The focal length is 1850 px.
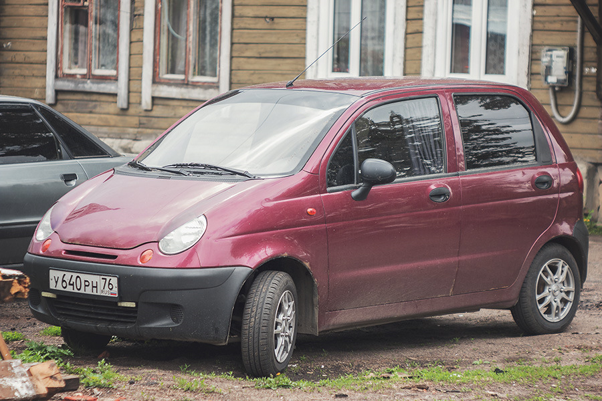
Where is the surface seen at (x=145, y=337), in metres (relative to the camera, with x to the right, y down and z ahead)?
(-0.83, 0.74, 9.92)

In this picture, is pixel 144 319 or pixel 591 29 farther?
pixel 591 29

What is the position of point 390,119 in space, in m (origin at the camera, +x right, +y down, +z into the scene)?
(0.57, -0.51, 11.76)

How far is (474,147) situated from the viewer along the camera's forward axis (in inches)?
493

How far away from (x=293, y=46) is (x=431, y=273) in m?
16.8

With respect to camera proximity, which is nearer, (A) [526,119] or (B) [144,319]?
(B) [144,319]

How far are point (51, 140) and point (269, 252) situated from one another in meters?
4.46

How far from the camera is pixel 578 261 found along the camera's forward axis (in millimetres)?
13836

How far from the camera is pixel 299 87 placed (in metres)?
12.2

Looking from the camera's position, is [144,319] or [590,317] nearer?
[144,319]

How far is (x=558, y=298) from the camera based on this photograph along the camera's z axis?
13.5m

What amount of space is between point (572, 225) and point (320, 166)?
10.8 ft

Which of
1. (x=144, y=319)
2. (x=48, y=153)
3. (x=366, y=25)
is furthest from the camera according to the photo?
(x=366, y=25)

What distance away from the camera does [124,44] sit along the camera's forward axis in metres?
31.3

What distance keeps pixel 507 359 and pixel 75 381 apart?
4001mm

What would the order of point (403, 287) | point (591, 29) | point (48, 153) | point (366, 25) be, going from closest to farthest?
1. point (403, 287)
2. point (48, 153)
3. point (591, 29)
4. point (366, 25)

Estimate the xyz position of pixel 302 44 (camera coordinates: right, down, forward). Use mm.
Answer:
(15, -2388, 28297)

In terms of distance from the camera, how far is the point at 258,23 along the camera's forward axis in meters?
28.9

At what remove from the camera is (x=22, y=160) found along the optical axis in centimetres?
1359

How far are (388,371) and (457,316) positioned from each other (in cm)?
432

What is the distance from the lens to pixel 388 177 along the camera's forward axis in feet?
36.0

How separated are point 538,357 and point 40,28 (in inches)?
879

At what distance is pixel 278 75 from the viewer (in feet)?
94.0
